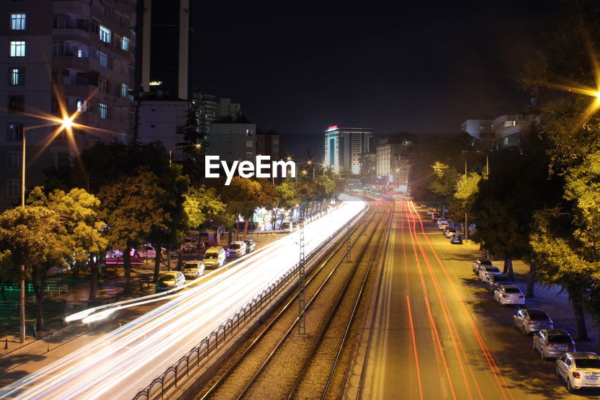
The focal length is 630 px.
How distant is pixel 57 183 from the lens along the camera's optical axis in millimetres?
38110

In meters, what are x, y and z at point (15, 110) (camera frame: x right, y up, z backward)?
(-23.20, 7.33, -51.85)

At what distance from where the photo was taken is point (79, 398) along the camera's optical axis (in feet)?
69.6

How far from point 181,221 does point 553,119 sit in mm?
26969

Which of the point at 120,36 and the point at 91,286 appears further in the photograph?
the point at 120,36

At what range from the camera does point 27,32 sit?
51.2 meters

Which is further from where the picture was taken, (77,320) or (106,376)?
(77,320)

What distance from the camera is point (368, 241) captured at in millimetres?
77945

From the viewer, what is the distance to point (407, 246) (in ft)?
233

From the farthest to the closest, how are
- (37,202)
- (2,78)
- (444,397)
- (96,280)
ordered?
(2,78)
(96,280)
(37,202)
(444,397)

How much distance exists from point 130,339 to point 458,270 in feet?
101

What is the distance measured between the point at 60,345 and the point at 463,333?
736 inches

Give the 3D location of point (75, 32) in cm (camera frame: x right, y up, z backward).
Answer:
(-1803, 1350, -5050)

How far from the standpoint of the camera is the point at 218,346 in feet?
91.8

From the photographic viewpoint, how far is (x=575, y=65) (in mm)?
23094

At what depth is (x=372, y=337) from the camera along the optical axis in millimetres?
30273

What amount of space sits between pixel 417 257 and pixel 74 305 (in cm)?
3346

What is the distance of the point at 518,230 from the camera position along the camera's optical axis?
3642 centimetres

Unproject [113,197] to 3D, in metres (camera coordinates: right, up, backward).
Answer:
(-11.11, 0.16, -37.98)

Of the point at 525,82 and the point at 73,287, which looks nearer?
the point at 525,82

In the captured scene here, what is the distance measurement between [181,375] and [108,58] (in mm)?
40509

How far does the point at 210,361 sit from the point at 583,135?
16851 millimetres

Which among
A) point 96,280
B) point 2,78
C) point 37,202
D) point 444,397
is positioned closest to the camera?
point 444,397
